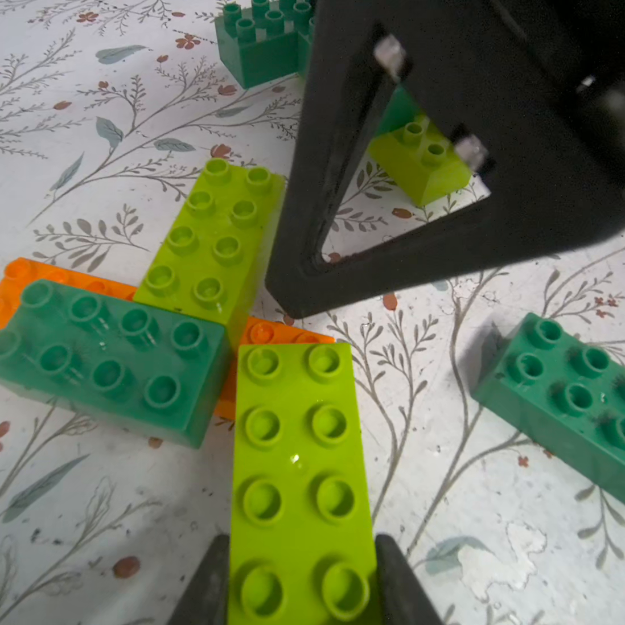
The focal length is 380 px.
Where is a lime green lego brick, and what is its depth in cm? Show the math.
Location: (303, 560)
Edge pixels: (233, 496), (366, 487)
Size in the image = √((366 - 233)² + (496 - 487)²) = 133 px
Real size ≈ 2.9 cm
Depth = focal length × real size / size in the image = 380 × 2.9 / 133 = 8.3 cm
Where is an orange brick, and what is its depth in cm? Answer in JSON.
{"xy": [262, 333], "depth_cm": 12.9}
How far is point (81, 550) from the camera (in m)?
0.12
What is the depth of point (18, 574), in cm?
11.6
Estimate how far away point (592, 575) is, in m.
0.12
